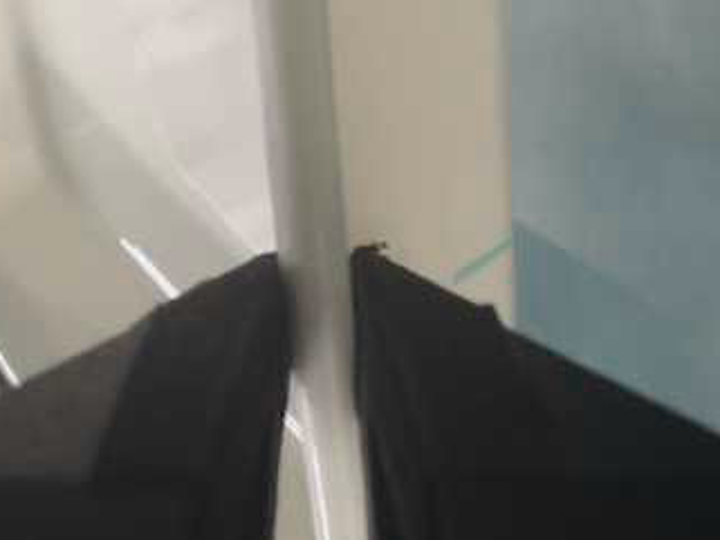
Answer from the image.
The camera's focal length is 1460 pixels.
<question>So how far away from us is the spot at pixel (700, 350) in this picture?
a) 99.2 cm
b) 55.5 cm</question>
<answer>b) 55.5 cm</answer>
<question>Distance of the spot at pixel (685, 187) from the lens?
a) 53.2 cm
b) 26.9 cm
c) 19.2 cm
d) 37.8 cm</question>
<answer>a) 53.2 cm</answer>
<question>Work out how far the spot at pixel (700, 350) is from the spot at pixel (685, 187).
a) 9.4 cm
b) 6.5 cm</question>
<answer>b) 6.5 cm</answer>
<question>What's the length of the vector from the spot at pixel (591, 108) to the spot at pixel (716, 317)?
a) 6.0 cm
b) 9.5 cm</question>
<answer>b) 9.5 cm</answer>
